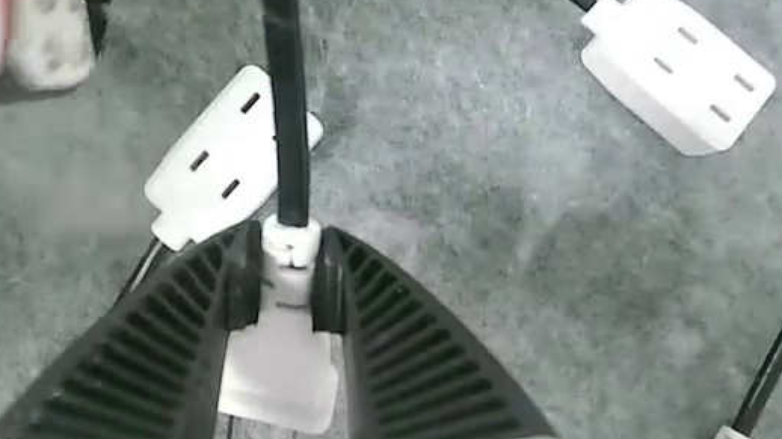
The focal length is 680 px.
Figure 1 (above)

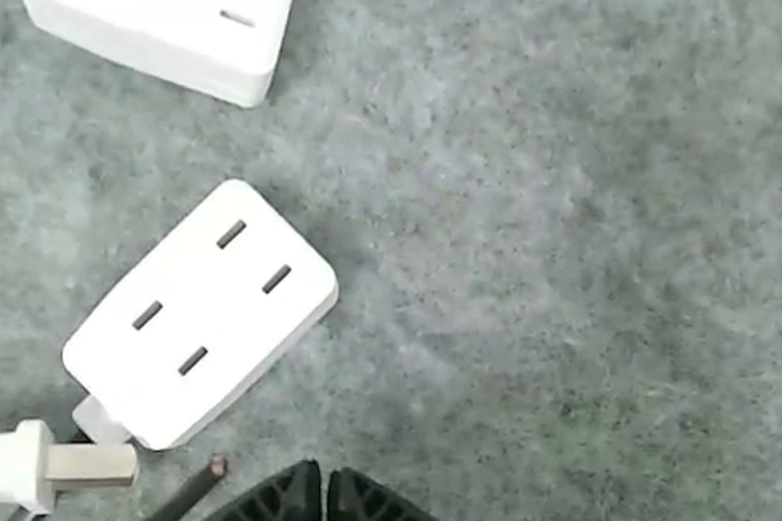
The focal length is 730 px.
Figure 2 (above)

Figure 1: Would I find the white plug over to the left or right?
Right.
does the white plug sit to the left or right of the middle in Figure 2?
Left.
